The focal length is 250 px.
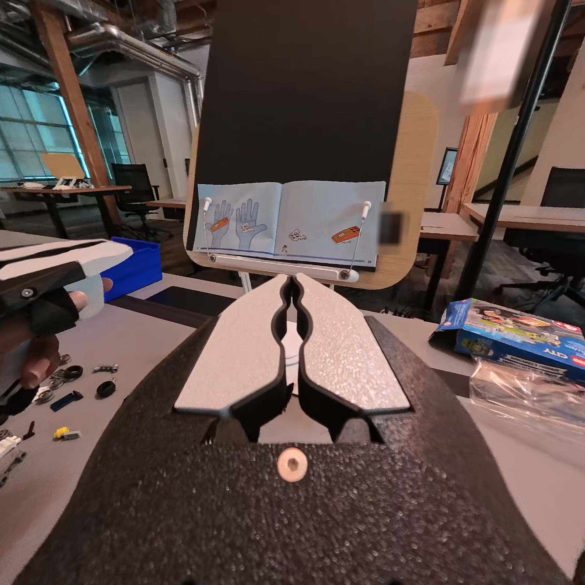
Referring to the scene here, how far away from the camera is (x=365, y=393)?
0.068 metres

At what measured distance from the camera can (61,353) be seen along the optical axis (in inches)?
16.87

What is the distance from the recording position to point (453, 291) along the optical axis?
2.158 m

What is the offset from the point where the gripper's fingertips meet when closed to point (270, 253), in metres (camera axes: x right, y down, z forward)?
(-0.030, -0.046, 0.192)

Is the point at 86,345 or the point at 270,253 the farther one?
the point at 86,345

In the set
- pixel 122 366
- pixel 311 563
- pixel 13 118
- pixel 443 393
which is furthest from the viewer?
pixel 13 118

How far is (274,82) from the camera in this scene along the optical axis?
1.107ft

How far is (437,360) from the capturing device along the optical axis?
407 millimetres

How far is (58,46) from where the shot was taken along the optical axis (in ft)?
10.150

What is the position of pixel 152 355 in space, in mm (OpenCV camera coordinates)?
(-241, 108, 423)

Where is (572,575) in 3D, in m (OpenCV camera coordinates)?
(0.219, 0.221, 0.192)

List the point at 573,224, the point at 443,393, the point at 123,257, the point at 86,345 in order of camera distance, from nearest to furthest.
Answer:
1. the point at 443,393
2. the point at 123,257
3. the point at 86,345
4. the point at 573,224

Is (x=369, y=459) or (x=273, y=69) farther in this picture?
(x=273, y=69)

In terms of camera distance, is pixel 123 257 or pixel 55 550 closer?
pixel 55 550

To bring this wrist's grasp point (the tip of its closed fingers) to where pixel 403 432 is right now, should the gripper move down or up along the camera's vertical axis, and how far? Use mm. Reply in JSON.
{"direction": "down", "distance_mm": 42}

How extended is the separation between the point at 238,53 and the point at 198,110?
5524 millimetres

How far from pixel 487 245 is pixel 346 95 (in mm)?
1258

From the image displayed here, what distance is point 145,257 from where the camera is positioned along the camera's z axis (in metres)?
0.646

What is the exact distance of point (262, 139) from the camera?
0.343 metres

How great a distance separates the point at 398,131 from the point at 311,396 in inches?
13.06

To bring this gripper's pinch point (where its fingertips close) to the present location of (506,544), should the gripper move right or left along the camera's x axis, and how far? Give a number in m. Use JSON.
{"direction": "right", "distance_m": 0.035}

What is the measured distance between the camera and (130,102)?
181.26 inches

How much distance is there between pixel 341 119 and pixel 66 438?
1.673ft

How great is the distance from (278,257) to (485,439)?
1.097ft

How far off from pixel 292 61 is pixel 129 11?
511.2cm

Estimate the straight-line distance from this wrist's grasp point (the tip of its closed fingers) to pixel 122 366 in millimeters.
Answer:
397

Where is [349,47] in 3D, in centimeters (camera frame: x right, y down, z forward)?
(7.1, -30.7, 30.7)
